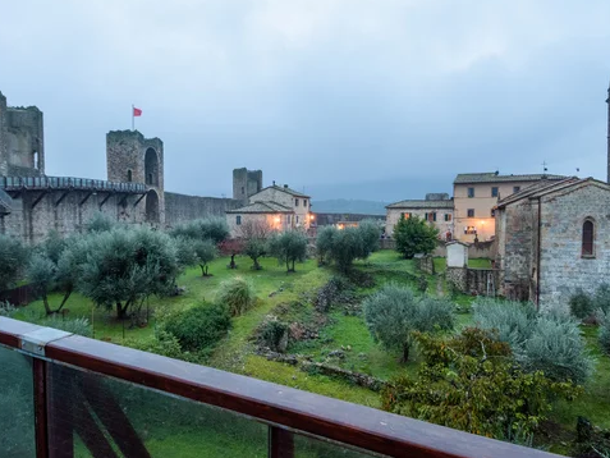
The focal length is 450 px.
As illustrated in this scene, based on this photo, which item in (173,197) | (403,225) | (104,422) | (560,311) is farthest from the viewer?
(173,197)

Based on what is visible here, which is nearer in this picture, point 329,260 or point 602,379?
point 602,379

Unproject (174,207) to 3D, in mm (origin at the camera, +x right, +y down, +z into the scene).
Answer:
(-12228, -1956, 42233)

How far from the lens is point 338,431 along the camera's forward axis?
37.4 inches

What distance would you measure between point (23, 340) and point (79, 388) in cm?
25

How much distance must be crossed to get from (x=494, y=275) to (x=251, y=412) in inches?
1027

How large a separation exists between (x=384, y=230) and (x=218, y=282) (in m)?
31.6

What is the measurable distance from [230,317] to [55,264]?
8.38 metres

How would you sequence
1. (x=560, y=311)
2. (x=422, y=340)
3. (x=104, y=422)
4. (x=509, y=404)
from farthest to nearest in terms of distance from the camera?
(x=560, y=311) > (x=422, y=340) > (x=509, y=404) > (x=104, y=422)

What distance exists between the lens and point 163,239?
17.3 m

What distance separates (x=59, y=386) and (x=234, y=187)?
58904mm

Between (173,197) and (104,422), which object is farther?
(173,197)

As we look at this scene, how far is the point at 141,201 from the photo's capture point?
3827cm

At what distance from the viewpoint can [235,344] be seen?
13.2 meters

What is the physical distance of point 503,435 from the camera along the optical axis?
7.34 meters

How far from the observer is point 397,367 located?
44.5ft

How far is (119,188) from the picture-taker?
33563 millimetres

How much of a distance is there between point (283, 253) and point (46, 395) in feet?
84.9

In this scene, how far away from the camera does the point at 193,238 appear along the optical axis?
94.2 ft

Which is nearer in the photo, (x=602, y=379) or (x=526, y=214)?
(x=602, y=379)

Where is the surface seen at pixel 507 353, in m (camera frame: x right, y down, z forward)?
(4.16, 2.57, 9.07)

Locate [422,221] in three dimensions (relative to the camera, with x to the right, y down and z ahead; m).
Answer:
(9.17, -0.53, 34.67)

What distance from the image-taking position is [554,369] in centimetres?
1053
